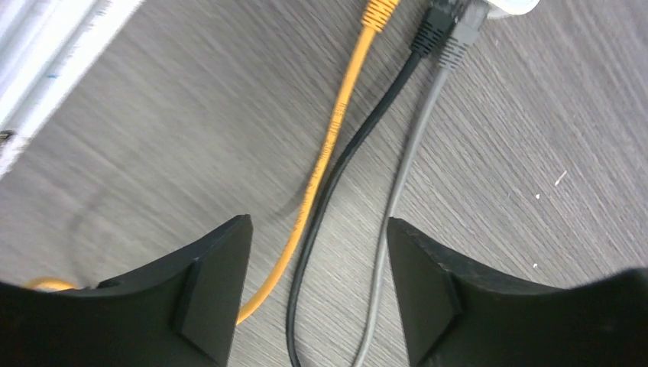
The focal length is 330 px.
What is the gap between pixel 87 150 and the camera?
191mm

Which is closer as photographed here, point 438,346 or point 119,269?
point 438,346

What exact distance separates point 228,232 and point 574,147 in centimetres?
21.5

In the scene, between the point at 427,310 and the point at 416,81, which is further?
the point at 416,81

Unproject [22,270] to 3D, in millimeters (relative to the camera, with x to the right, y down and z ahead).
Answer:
(-200, 57, 217)

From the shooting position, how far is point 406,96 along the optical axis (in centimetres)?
19.0

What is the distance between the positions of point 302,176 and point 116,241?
13.0 cm

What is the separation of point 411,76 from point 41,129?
8.35 inches

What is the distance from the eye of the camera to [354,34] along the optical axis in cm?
17.6

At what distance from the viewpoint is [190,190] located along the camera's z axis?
203 millimetres

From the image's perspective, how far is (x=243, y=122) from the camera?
190mm

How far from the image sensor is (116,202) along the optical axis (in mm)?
204

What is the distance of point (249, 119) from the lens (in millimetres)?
190

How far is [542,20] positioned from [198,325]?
220 millimetres

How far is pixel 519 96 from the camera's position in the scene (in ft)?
0.63

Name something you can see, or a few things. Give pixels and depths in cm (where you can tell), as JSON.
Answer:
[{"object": "worktop", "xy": [153, 153], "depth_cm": 19.3}, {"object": "white switch", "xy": [513, 6]}, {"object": "yellow cable", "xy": [330, 145]}, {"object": "yellow plug", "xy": [380, 11]}, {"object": "black cable", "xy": [359, 141]}, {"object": "grey cable", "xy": [405, 160]}]

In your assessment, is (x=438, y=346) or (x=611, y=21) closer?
(x=438, y=346)

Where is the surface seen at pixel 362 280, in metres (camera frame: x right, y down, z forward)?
(0.027, 0.069, 0.234)
